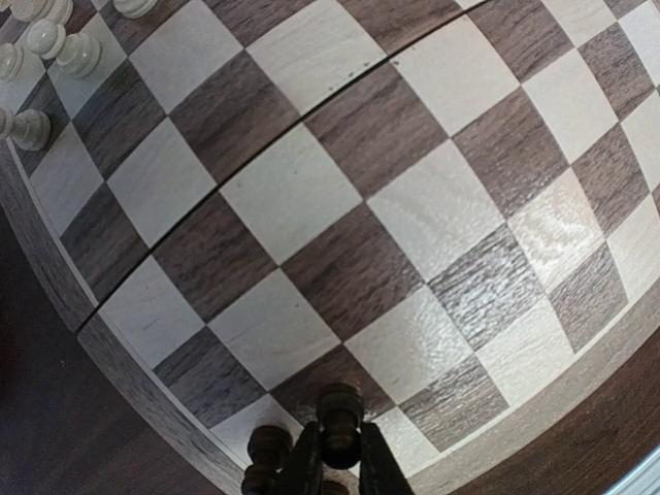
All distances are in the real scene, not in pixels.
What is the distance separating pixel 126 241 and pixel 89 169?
2.9 centimetres

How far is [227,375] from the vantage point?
10.5 cm

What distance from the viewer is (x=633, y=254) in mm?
97

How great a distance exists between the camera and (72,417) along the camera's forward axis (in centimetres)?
14.2

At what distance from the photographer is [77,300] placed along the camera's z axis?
0.334 ft

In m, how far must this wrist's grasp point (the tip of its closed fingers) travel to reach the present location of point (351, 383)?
0.018

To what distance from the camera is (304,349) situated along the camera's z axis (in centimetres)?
10.3

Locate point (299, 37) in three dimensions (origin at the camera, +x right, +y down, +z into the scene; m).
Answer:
(-0.012, -0.064, 0.087)

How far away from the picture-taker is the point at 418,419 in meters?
0.108

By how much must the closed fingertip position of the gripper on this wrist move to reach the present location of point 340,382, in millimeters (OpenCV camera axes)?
(-1, -14, 12)

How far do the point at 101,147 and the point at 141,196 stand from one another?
2.4 cm

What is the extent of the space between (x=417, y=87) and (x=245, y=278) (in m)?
0.074

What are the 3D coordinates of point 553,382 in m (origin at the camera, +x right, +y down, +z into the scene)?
(0.079, 0.046, 0.106)

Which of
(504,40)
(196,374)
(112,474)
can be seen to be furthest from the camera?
(112,474)

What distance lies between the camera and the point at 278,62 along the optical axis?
0.088 m

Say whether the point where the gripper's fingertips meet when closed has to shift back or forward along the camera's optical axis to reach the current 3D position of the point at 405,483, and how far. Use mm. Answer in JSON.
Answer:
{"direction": "back", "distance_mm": 31}

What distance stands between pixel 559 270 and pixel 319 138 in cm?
8.6

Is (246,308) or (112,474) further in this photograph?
(112,474)

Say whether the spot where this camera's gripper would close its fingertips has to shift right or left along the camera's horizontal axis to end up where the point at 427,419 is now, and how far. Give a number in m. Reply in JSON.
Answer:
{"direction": "right", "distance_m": 0.029}

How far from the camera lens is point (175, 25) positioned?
0.086 metres

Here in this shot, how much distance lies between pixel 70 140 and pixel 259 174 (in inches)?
2.92

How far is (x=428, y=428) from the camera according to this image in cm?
10.9

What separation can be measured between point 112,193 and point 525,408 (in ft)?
0.532

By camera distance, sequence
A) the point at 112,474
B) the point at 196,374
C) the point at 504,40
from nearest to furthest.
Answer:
1. the point at 504,40
2. the point at 196,374
3. the point at 112,474

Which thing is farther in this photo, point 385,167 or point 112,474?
point 112,474

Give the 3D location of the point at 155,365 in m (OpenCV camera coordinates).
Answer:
(-0.064, 0.038, 0.105)
